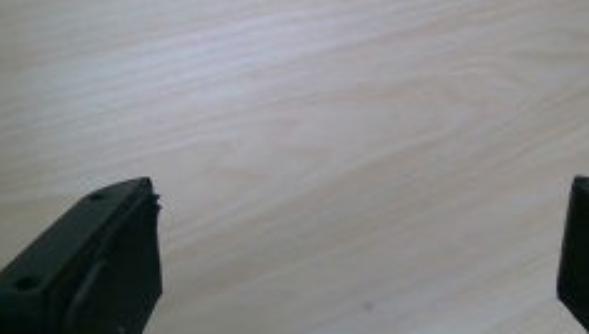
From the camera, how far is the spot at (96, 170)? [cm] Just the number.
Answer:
25.7
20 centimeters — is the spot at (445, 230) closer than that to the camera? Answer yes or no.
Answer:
no
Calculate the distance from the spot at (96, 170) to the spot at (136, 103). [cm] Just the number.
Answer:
3.7
